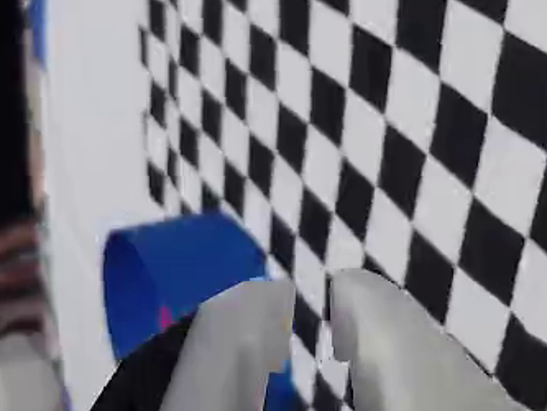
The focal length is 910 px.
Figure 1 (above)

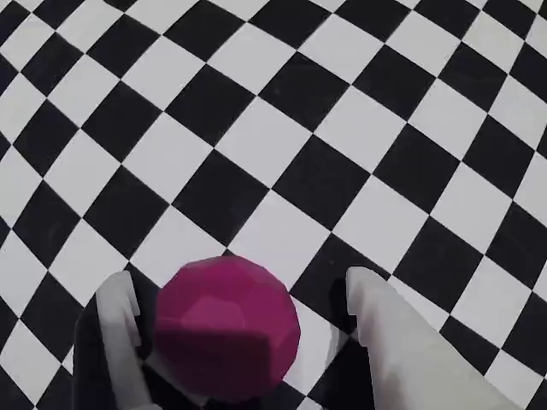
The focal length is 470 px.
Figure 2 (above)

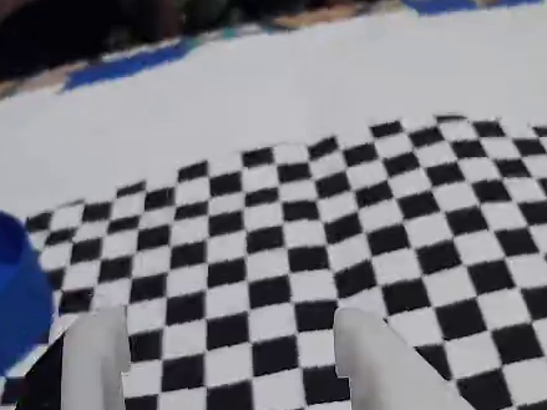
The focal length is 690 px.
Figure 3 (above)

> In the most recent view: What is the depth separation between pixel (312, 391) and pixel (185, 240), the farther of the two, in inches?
About 3.9 in.
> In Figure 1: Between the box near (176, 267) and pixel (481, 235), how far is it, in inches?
About 5.5 in.
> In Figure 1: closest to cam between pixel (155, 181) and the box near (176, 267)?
The box near (176, 267).
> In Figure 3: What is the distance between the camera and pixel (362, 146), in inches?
About 15.7 in.
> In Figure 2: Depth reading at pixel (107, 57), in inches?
About 5.3 in.
